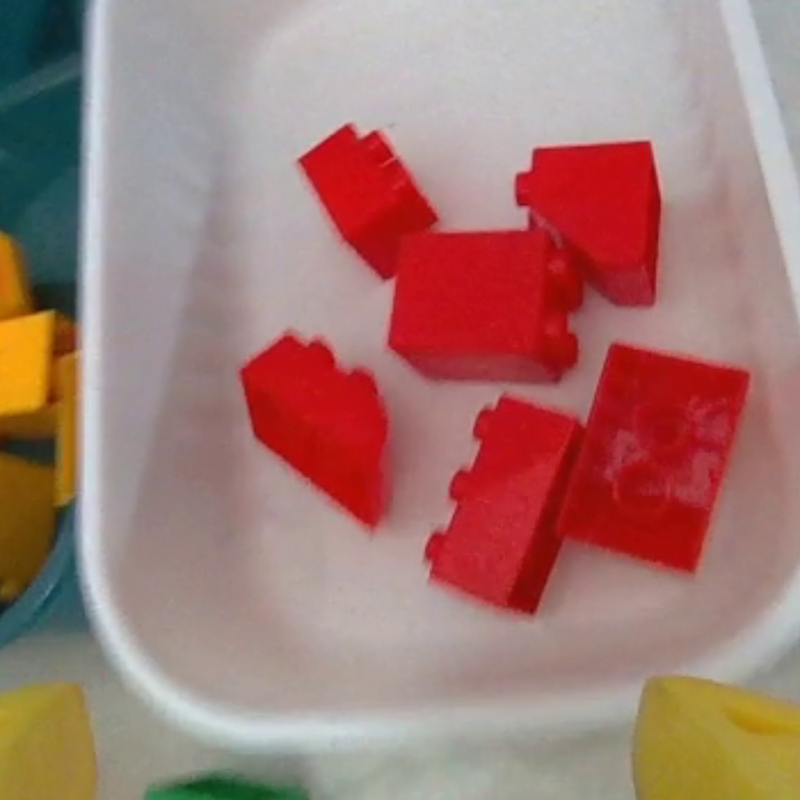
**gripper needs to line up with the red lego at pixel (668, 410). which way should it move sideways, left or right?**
right

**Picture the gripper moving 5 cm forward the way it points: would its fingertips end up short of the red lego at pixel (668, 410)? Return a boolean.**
true

